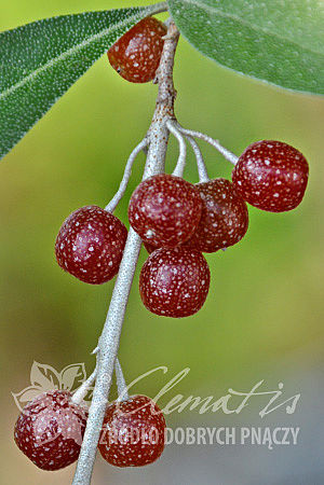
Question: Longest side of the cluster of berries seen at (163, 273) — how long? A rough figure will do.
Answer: 48 mm

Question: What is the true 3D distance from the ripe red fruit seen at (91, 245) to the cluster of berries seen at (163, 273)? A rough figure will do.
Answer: 8 mm

